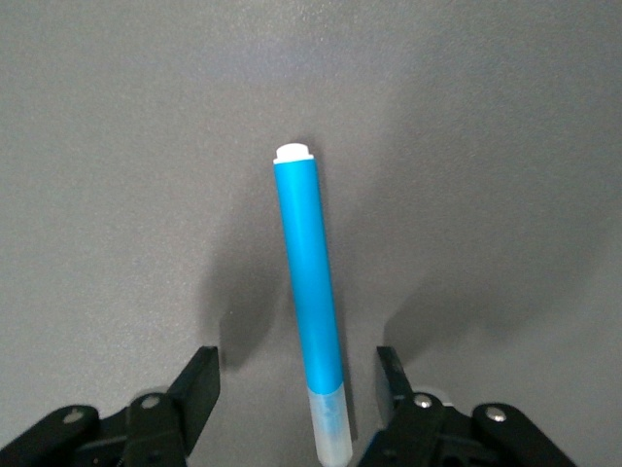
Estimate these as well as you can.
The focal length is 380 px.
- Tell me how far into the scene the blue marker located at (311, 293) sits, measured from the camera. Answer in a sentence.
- The blue marker located at (311, 293) has a depth from the camera of 0.140 metres.
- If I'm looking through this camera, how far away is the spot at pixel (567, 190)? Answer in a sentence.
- The spot at pixel (567, 190) lies at roughly 0.149 metres from the camera.
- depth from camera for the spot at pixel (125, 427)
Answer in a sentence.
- The depth of the spot at pixel (125, 427) is 0.106 metres.
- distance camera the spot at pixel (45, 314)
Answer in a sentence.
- Looking through the camera, the spot at pixel (45, 314) is about 0.158 metres away.
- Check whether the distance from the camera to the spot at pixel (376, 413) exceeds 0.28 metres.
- no
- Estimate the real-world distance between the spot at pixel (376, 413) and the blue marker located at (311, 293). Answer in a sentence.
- The straight-line distance between the spot at pixel (376, 413) and the blue marker located at (311, 293) is 0.069 metres.
